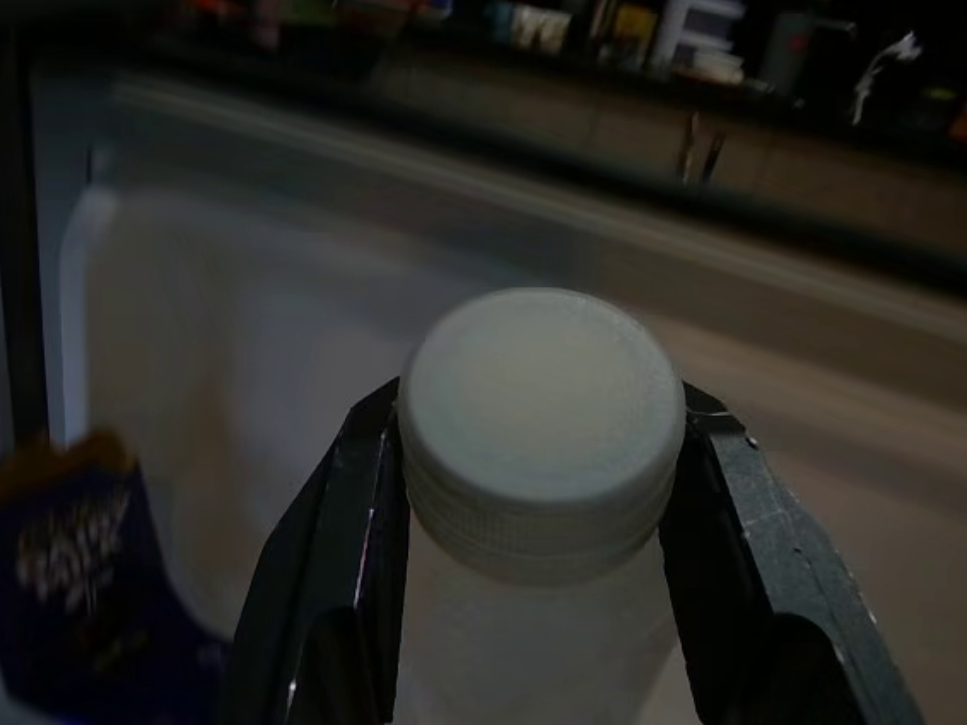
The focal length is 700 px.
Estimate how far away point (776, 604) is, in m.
0.065
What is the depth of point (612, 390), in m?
0.086
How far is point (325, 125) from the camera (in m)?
0.174
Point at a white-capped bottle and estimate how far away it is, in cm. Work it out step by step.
Location: (540, 443)
Opposite edges: (412, 506), (663, 507)
Span in pixels = √((663 − 412)² + (507 − 506)²) = 251 px
Actual span ≈ 3.0 cm
Distance from the camera = focal length × actual span ÷ span in pixels = 700 × 3.0 ÷ 251 = 8.4 cm
